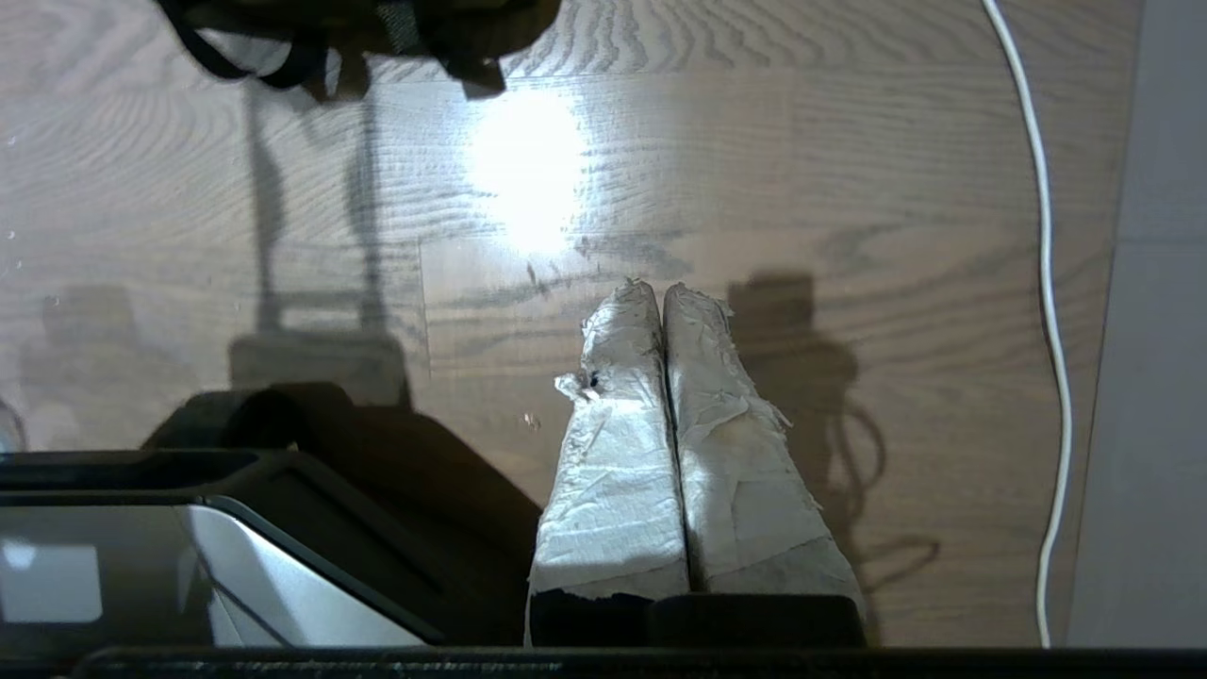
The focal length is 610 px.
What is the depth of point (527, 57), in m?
0.51
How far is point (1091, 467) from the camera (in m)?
0.57
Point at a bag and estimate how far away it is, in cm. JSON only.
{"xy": [463, 31], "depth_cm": 50.8}
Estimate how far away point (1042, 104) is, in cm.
49.7
